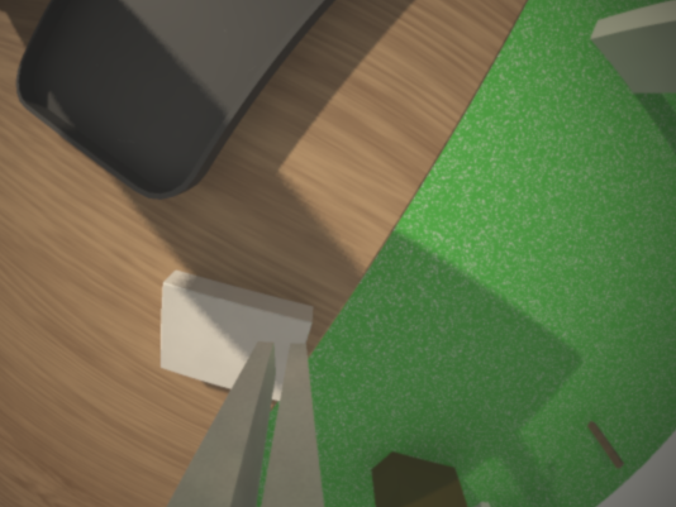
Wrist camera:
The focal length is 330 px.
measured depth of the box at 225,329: 20 centimetres
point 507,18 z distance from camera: 16 centimetres
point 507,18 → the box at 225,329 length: 28 centimetres
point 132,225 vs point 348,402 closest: point 132,225
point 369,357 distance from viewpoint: 124 centimetres
